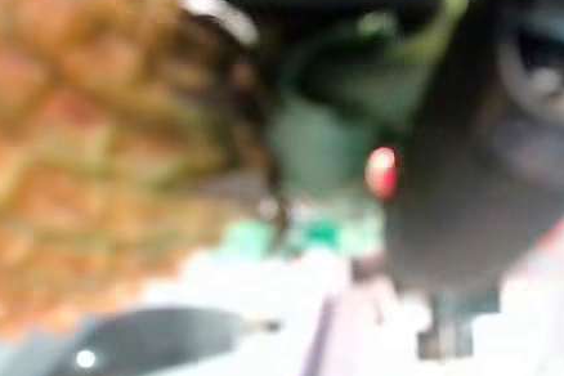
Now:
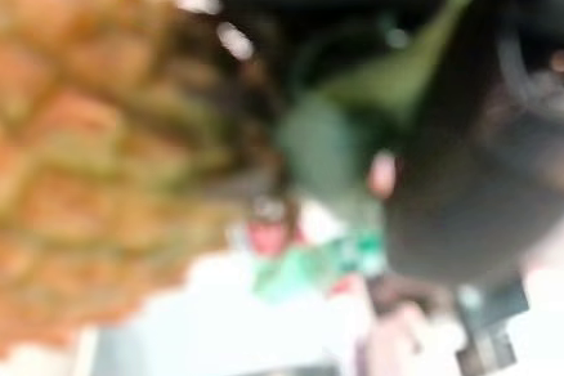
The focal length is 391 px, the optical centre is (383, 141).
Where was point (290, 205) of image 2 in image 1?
moved
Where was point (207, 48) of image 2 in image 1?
moved
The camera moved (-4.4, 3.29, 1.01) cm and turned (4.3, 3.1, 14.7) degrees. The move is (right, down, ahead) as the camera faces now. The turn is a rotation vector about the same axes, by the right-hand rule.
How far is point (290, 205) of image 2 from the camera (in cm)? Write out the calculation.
Same point in image 1: it moved, so can't triangulate
Depth by eye ≈ 11.3 cm
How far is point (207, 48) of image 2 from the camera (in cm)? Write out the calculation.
Same point in image 1: it moved, so can't triangulate
Depth by eye ≈ 10.2 cm
